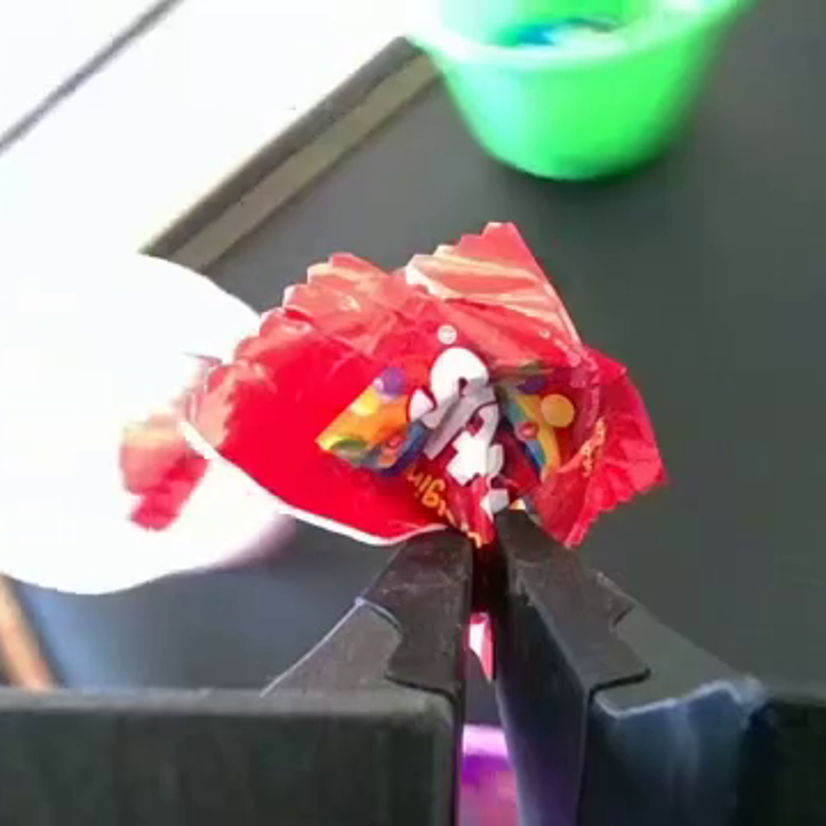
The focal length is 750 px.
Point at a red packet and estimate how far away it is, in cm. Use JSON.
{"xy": [418, 409], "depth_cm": 10.5}
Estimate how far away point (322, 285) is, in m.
0.117
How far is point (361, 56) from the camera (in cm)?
47.0
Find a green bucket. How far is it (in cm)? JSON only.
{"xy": [572, 106], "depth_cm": 32.2}
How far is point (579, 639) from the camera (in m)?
0.068
